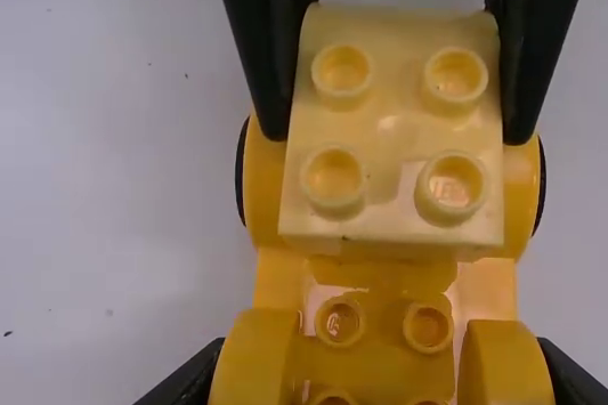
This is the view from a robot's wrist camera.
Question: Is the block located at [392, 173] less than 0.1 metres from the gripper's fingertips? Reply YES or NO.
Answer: YES

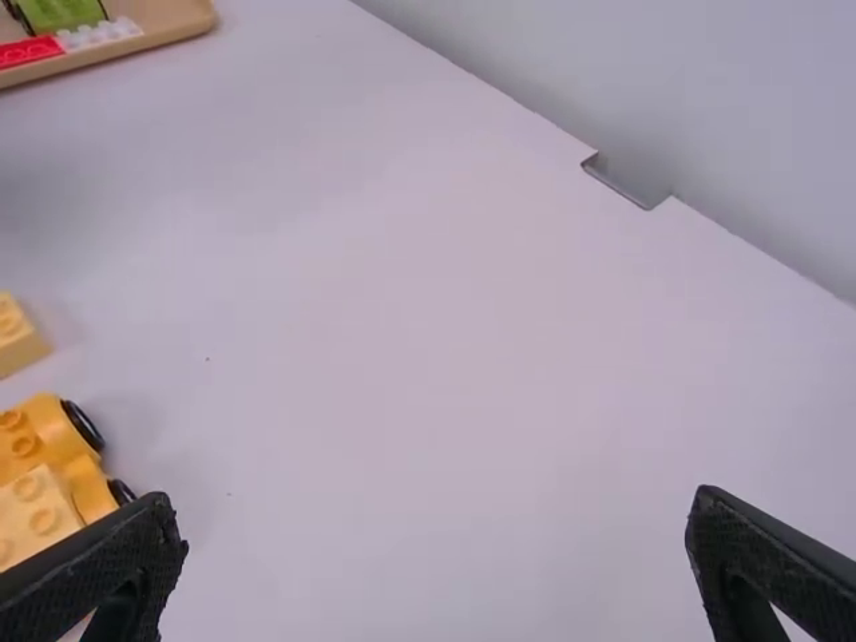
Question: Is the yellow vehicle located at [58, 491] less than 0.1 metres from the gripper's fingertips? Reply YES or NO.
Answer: NO

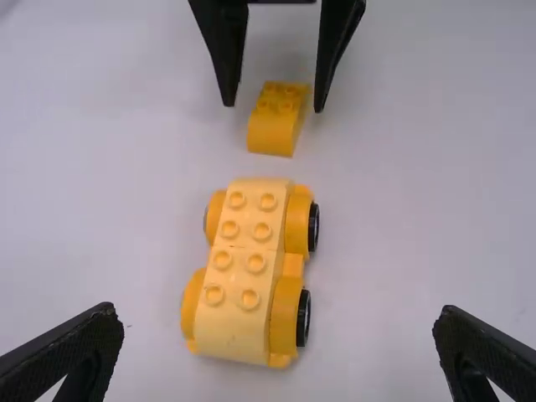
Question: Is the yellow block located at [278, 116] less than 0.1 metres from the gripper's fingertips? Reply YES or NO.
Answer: NO

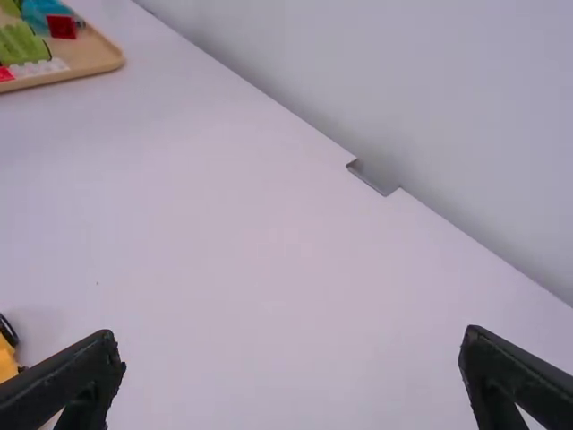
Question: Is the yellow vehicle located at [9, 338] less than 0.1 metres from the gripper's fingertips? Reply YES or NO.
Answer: NO

